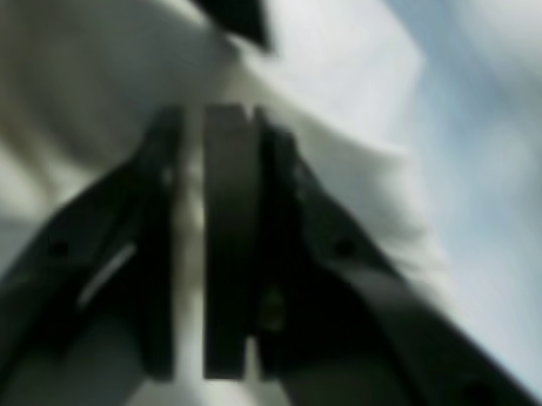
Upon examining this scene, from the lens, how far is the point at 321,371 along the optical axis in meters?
0.09

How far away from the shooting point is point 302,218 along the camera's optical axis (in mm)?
92

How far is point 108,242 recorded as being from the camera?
8.6 centimetres

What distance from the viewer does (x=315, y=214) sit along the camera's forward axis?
0.305 ft

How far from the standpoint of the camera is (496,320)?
0.25 meters

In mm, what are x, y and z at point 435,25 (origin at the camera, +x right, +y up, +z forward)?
(69, 76, 276)

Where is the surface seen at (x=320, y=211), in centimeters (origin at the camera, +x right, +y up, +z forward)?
(0.7, -0.1, 9.4)

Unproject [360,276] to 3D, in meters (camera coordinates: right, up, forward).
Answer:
(0.011, -0.009, 0.081)

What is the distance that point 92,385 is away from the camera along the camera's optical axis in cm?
8.5

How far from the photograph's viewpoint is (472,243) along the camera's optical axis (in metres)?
0.25

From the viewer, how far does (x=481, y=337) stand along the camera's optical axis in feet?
0.79

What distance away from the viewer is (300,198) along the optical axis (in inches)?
3.77
